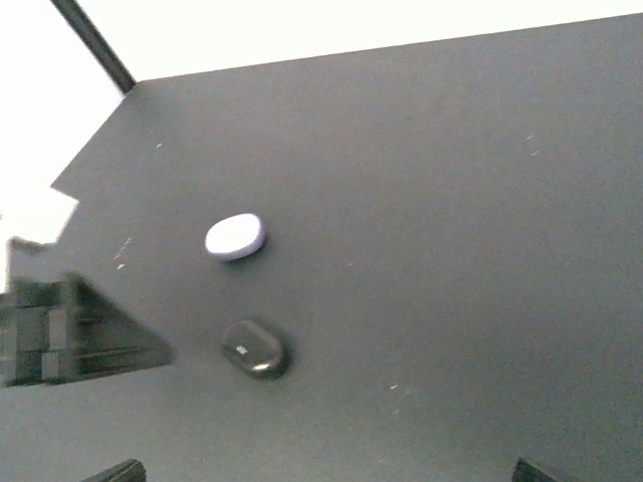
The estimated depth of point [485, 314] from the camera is 32.9 centimeters.
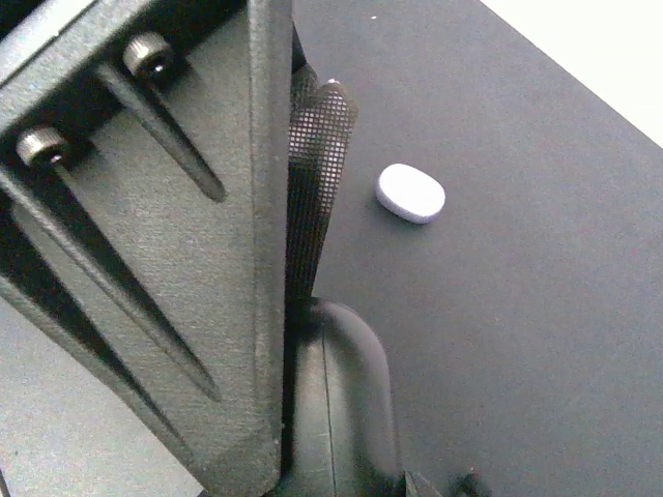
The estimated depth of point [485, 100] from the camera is 52.8 centimeters.
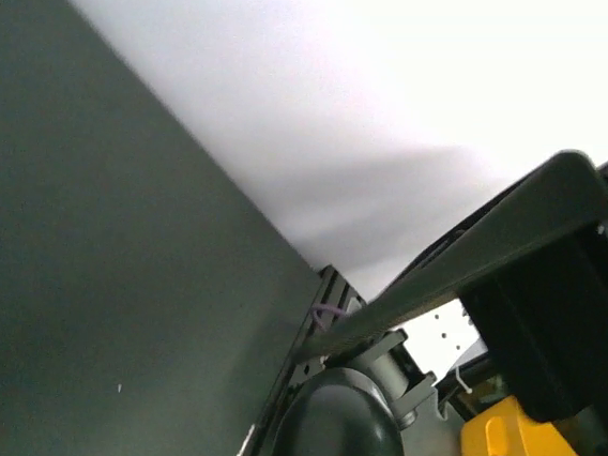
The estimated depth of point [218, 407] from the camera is 42.9 centimeters.
